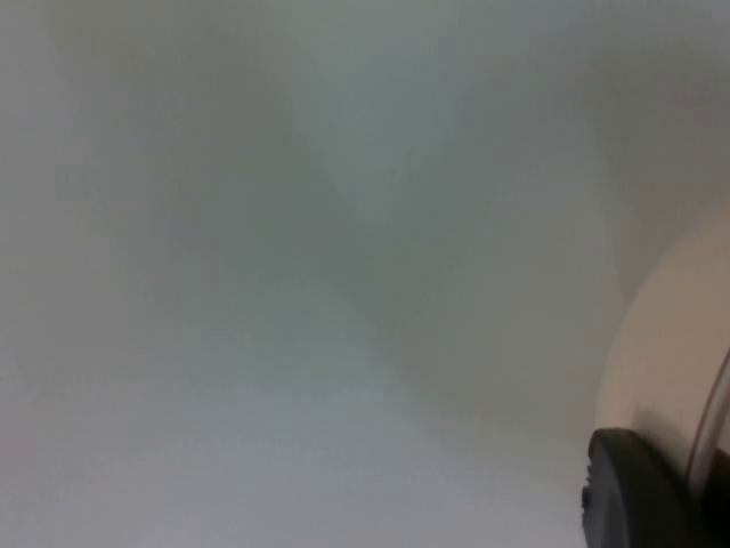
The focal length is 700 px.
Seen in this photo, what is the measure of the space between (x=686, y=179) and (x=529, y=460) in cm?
10.2

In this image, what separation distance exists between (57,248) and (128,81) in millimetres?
57

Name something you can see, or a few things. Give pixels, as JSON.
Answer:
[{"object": "bowl", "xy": [673, 344]}]

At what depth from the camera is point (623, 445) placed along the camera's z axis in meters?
0.108

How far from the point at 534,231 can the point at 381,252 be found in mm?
48

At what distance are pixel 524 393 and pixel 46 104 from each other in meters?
0.175

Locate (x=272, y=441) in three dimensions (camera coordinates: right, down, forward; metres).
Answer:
(-0.032, 0.051, 0.232)

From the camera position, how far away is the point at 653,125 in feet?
0.706

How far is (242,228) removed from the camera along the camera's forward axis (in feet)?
0.726

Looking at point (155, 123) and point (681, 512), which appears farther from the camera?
point (155, 123)

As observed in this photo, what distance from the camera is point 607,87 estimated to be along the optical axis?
0.214 m

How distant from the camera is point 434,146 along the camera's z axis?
216mm

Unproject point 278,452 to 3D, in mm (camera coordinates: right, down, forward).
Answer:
(-30, 55, 233)

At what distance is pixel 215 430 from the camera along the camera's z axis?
0.761ft

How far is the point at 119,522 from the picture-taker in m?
0.237

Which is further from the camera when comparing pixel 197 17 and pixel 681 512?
pixel 197 17

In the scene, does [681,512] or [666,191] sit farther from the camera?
[666,191]

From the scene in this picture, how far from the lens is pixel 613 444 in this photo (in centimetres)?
10.9
